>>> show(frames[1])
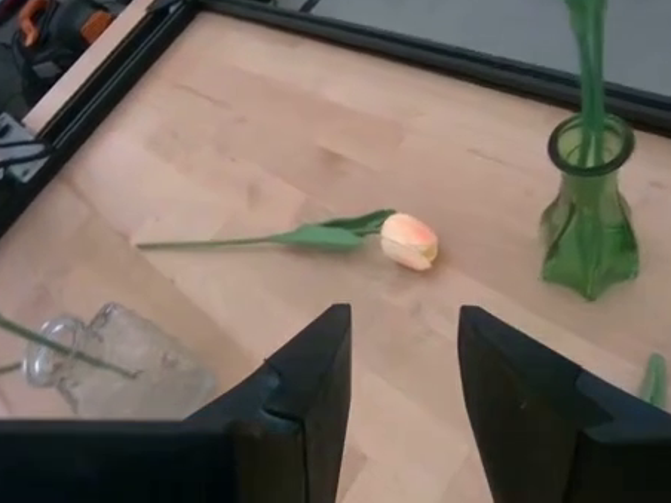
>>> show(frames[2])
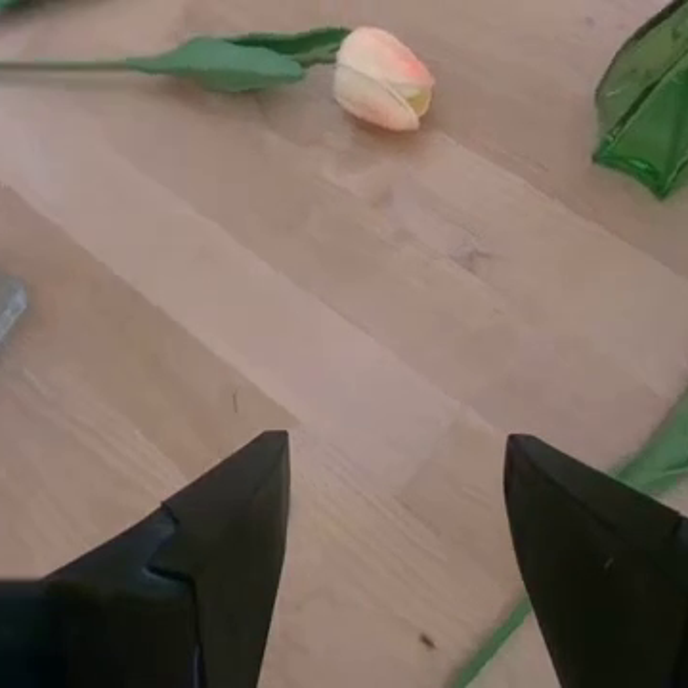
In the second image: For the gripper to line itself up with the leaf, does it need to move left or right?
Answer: left
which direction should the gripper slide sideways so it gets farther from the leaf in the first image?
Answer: left
